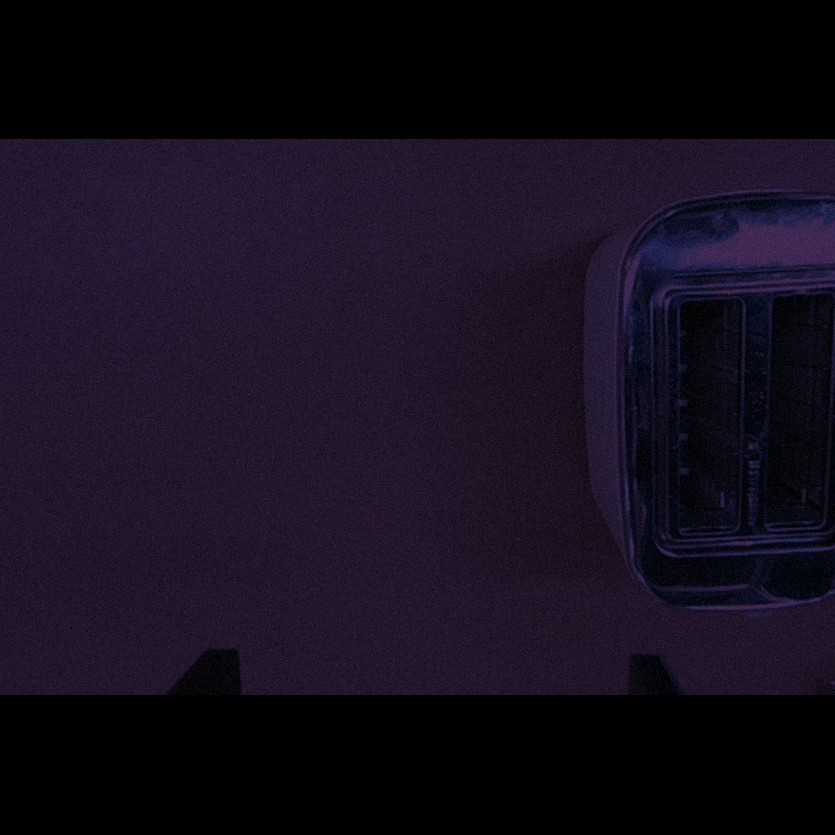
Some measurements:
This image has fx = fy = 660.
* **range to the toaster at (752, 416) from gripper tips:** 0.279 m
